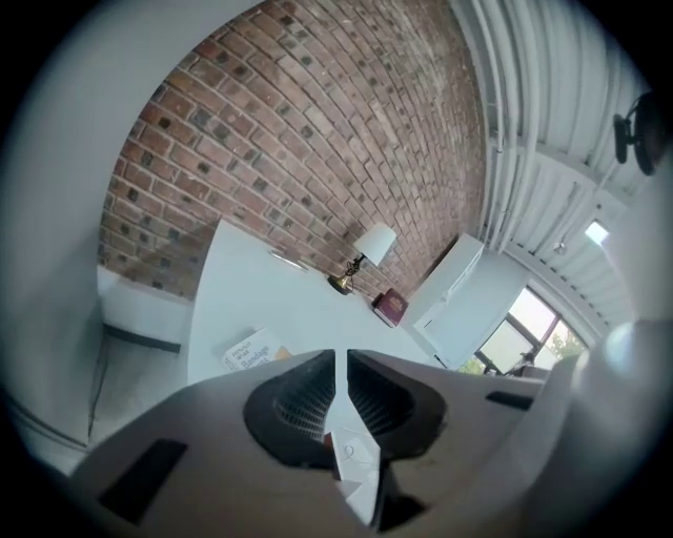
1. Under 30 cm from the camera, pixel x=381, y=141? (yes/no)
No.
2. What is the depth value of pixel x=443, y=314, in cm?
Pixel x=443, y=314 is at a depth of 219.9 cm.
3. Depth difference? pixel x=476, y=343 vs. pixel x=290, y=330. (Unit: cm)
The camera's distance to pixel x=476, y=343 is greater than its distance to pixel x=290, y=330 by 149.0 cm.
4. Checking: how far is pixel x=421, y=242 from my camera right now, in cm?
From where the picture was taken, pixel x=421, y=242 is about 118.2 cm away.
